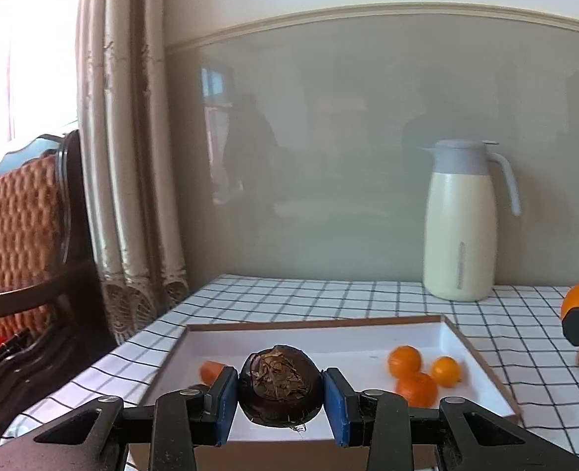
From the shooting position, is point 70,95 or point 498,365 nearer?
point 498,365

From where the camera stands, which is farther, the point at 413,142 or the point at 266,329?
the point at 413,142

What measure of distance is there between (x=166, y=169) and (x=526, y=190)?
73.5cm

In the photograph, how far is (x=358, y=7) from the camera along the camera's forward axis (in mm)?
646

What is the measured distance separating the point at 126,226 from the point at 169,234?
98 mm

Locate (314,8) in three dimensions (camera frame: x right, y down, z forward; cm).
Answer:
(5.4, -48.4, 67.7)

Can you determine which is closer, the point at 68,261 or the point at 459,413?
the point at 459,413

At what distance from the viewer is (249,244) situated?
803mm

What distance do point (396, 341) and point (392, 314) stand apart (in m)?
0.12

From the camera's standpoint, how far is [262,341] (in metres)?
0.44

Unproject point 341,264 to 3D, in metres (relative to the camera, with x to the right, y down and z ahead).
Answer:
(0.105, 0.059, 0.749)

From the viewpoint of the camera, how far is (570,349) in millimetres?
382

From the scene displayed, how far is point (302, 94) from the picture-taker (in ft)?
2.34

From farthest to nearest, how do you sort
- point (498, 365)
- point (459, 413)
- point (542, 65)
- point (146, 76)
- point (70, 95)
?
1. point (70, 95)
2. point (146, 76)
3. point (542, 65)
4. point (498, 365)
5. point (459, 413)

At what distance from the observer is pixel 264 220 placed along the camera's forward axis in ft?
2.57

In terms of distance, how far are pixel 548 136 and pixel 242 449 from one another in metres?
0.73

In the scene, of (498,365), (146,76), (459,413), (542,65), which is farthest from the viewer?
(146,76)

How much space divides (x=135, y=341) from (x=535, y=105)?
0.83 m

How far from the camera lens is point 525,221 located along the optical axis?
0.62 metres

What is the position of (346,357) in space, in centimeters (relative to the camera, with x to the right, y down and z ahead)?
(7.1, 14.8, 43.0)

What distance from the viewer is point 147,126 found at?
727mm

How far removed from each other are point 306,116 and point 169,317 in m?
0.46

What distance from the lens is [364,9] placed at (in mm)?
643
